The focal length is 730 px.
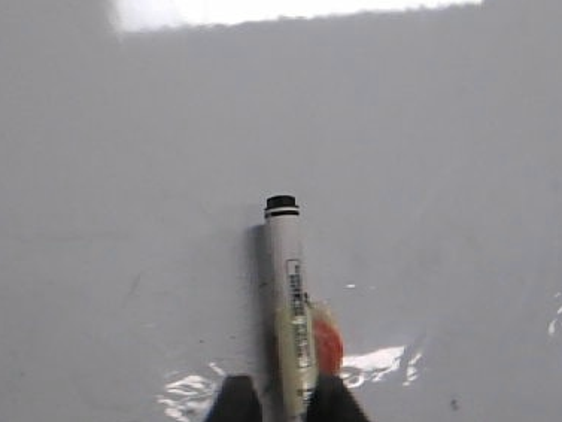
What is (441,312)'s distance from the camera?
0.335m

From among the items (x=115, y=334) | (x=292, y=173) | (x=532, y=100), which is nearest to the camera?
(x=115, y=334)

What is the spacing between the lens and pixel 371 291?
32.9 centimetres

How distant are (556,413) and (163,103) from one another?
22.7cm

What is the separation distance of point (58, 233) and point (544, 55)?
0.820 feet

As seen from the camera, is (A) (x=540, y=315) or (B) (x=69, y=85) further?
(A) (x=540, y=315)

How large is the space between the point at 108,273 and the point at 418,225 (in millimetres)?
141

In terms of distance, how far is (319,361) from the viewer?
1.019ft

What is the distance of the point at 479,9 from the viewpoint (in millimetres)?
368

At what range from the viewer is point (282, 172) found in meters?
0.329

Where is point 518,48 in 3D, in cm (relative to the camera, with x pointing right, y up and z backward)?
(11.8, 8.1, -36.9)

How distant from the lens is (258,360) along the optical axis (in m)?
0.312

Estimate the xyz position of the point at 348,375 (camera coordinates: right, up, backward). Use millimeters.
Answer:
(29, -71, -319)

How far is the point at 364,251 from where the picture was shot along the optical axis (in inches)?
13.04

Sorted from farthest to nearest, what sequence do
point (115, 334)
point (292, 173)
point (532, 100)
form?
point (532, 100) → point (292, 173) → point (115, 334)

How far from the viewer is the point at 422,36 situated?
1.174 feet

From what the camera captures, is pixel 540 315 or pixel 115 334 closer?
pixel 115 334

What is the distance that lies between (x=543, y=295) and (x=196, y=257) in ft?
0.541

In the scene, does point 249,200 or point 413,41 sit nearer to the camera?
point 249,200

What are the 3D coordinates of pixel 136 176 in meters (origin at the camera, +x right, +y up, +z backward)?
(-0.061, 0.015, -0.312)

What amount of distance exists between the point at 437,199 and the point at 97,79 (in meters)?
0.162

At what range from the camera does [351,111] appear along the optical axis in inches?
13.47

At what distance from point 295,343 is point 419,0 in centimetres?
17.9
